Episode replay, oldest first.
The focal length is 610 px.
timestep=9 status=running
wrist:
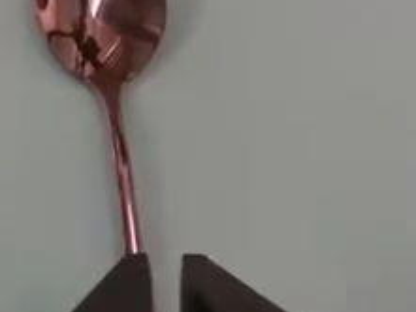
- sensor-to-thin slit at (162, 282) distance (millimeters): 92
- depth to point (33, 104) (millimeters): 164
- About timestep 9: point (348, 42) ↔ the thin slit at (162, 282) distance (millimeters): 132
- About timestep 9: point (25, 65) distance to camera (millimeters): 167
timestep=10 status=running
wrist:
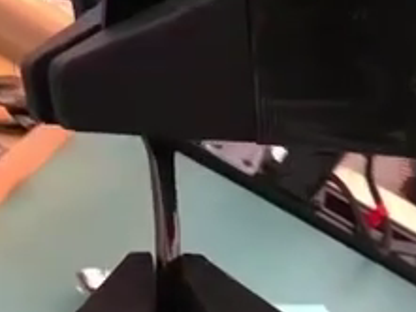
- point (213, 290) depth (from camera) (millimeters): 89
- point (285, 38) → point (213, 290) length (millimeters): 52
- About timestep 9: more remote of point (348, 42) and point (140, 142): point (348, 42)
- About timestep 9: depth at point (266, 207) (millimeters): 176
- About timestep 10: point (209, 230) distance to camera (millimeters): 469
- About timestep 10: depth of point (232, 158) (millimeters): 544
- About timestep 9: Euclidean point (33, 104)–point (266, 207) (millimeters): 71
